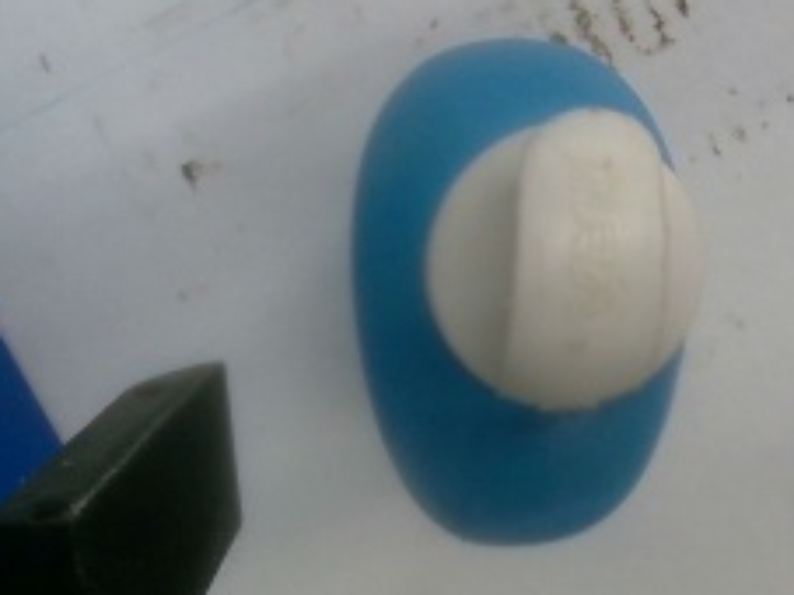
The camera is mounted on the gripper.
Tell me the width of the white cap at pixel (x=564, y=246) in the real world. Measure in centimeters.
3.0 cm.

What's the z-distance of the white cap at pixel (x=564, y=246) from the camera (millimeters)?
78 mm.

